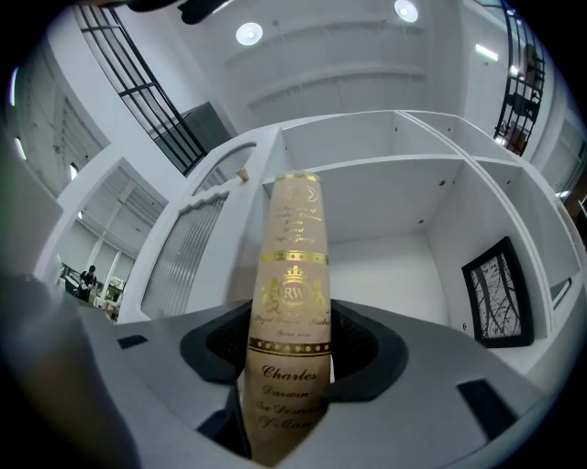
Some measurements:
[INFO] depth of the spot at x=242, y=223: 177 mm.
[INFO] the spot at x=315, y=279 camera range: 80 mm.
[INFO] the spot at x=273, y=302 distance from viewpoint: 72 mm.
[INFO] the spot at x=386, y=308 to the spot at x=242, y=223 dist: 346 mm.
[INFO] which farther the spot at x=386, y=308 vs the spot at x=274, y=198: The spot at x=386, y=308.
